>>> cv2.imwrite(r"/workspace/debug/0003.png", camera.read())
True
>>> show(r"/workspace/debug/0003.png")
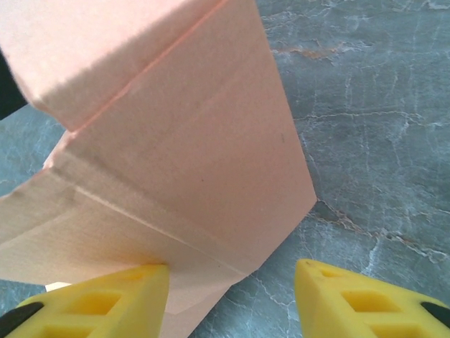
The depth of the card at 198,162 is 7.0 centimeters.
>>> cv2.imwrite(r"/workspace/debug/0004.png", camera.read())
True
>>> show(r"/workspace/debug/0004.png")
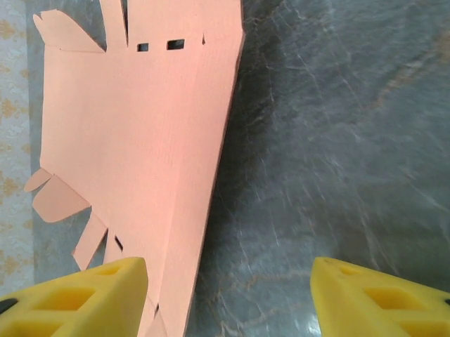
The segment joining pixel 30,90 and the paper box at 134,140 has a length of 36.7 centimeters.
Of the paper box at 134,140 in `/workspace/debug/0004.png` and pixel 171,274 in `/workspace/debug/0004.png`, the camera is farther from the paper box at 134,140 in `/workspace/debug/0004.png`.
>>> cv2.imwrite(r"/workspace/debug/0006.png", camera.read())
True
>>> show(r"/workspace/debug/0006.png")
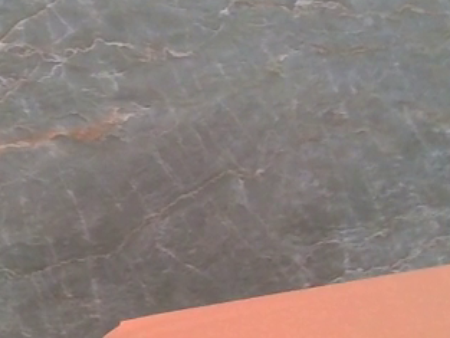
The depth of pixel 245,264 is 25.0 centimeters.
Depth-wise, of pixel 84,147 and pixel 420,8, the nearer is pixel 84,147.
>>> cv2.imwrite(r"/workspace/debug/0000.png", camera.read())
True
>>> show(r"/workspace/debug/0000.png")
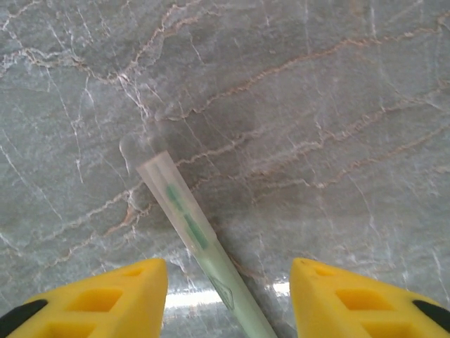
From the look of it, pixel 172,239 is 11.2 centimeters from the camera.
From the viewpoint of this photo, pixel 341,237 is 11.6 centimeters away.
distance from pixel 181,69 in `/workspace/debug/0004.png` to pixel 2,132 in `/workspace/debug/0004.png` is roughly 49.0 centimeters
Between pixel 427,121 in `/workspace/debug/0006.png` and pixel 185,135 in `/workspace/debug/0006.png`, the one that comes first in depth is pixel 185,135 in `/workspace/debug/0006.png`.
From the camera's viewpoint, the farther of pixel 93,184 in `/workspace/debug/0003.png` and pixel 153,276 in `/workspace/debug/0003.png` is pixel 153,276 in `/workspace/debug/0003.png`.
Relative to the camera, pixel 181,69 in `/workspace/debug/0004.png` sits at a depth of 15.4 centimeters.
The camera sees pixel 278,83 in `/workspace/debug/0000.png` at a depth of 10.4 centimeters.
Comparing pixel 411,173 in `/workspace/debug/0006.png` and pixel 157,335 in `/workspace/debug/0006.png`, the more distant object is pixel 411,173 in `/workspace/debug/0006.png`.
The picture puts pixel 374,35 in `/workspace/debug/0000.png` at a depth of 10.2 centimeters.
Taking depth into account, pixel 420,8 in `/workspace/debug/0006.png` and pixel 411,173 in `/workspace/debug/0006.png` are 12.6 centimeters apart.
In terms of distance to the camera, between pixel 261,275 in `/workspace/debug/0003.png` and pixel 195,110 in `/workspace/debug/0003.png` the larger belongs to pixel 261,275 in `/workspace/debug/0003.png`.
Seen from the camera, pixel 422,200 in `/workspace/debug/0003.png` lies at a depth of 13.2 centimeters.
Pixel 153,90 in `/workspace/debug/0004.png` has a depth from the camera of 17.6 centimeters.
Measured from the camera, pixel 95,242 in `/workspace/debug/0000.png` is 11.1 centimeters away.
